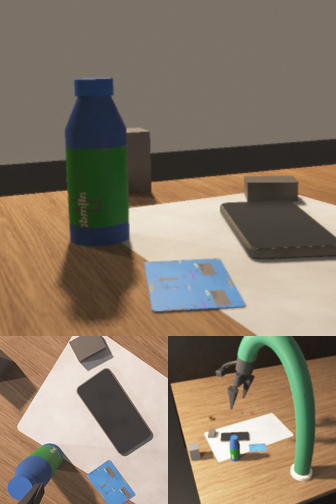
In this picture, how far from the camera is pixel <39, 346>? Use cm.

35 cm.

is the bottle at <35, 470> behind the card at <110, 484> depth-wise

No.

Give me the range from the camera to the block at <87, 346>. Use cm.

32 cm.

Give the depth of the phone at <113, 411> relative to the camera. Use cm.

34 cm.

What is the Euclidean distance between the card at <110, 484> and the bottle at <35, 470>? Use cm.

16 cm.

